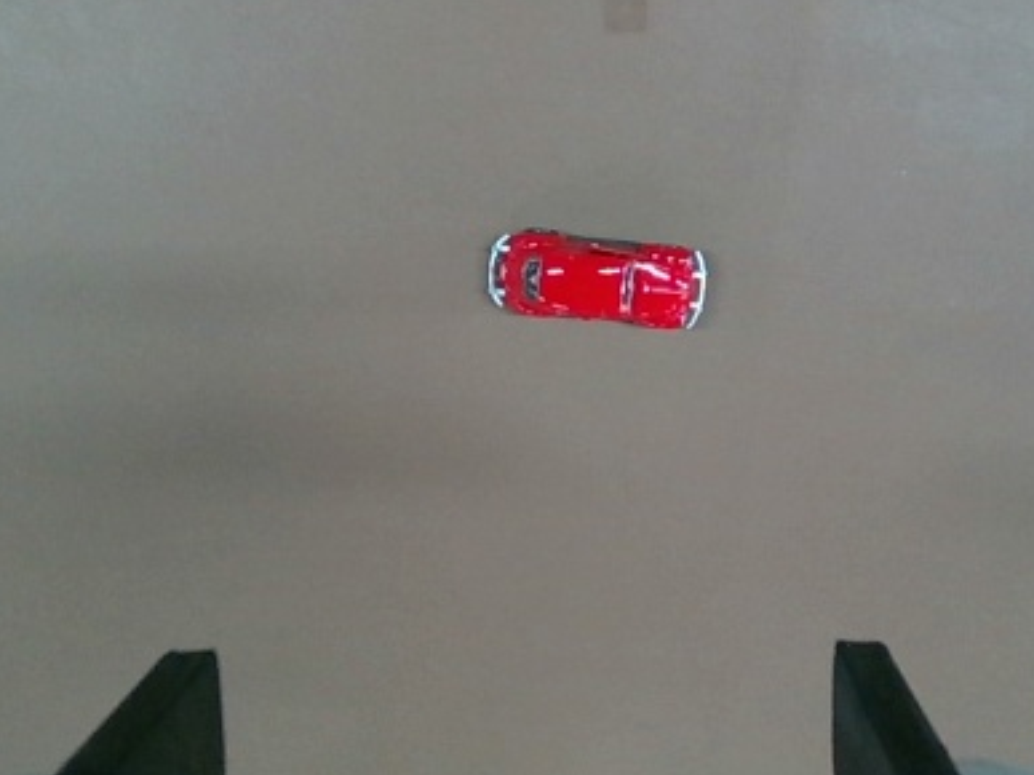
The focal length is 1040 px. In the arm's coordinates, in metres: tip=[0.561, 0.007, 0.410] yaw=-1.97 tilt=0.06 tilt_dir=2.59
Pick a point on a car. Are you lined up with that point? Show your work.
Car: at (546, 273)
Where the gripper would land: (586, 285)
Gap right in the image ≈ -0.022 m
Gap up in the image ≈ 0.006 m
Image right, in the arm's axes = (cos(yaw), sin(yaw)) = (cos(-1.97), sin(-1.97)) = (-0.389, -0.921)
Image up, in the arm's axes = (-sin(yaw), cos(yaw)) = (0.921, -0.389)
Move = gap right * image right + gap up * image up = -0.022 * (-0.389, -0.921) + 0.006 * (0.921, -0.389) = (0.014, 0.018) m
Goal = tip + move = (0.561, 0.007) + (0.014, 0.018) = (0.575, 0.025) m
Distance to move = sqrt(0.014^2 + 0.018^2) = 0.023 m
Lined up (within 0.02 m)? 0.023 >= 0.02, so no
